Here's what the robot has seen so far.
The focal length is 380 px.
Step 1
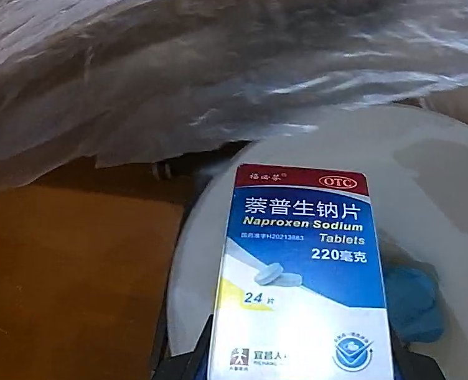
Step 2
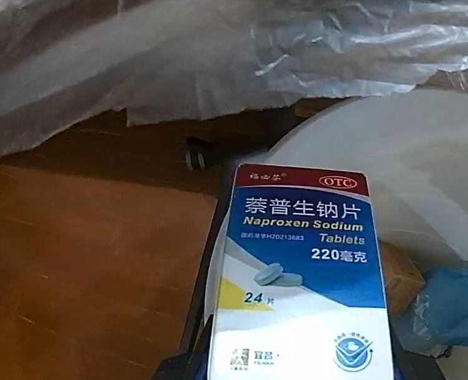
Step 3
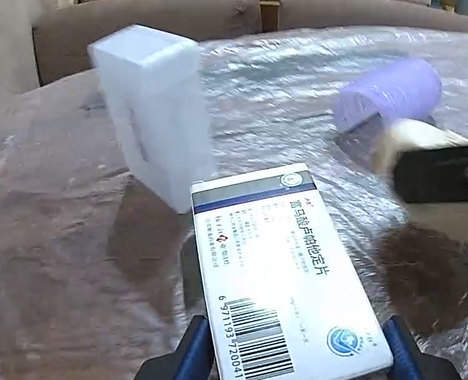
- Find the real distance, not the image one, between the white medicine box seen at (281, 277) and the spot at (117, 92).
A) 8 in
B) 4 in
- B) 4 in
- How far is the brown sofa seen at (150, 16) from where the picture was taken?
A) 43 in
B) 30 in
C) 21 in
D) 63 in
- A) 43 in
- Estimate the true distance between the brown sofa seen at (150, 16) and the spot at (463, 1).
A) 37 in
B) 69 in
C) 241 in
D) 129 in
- A) 37 in
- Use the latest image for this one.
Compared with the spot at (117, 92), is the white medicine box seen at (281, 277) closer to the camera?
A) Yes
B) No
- A) Yes
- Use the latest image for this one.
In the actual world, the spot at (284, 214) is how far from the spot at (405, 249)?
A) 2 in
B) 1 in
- A) 2 in
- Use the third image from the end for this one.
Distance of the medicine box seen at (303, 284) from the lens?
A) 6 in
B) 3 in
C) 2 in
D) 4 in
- D) 4 in
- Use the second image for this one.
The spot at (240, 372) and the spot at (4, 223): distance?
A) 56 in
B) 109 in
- A) 56 in
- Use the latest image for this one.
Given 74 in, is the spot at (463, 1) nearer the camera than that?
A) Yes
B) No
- A) Yes
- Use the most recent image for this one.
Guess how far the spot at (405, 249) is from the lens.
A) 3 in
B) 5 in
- B) 5 in
